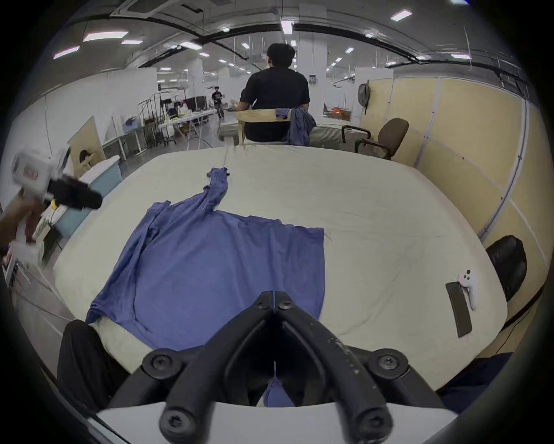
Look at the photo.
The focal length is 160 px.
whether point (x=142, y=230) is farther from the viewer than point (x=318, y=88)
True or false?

False.

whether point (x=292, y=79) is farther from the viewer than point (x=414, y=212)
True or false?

True.

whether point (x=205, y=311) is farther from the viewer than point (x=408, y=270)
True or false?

False.

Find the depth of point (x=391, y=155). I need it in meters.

1.052

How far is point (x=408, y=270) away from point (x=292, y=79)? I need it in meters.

1.273

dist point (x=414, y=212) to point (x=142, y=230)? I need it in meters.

0.962

